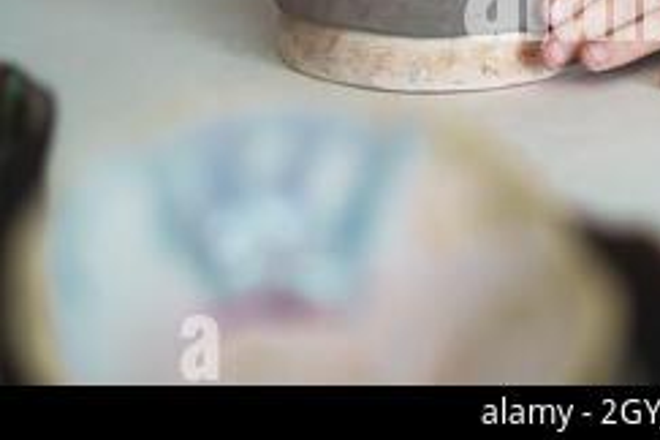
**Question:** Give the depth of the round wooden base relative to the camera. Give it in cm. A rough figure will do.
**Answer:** Approx. 127cm.

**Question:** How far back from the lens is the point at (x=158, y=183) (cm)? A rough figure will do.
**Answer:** Approx. 119cm.

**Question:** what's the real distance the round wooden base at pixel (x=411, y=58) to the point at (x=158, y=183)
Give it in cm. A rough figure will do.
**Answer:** Approx. 15cm.

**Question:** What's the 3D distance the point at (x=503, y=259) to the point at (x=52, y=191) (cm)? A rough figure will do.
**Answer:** Approx. 23cm.

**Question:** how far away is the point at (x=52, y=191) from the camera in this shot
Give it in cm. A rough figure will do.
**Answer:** Approx. 119cm.

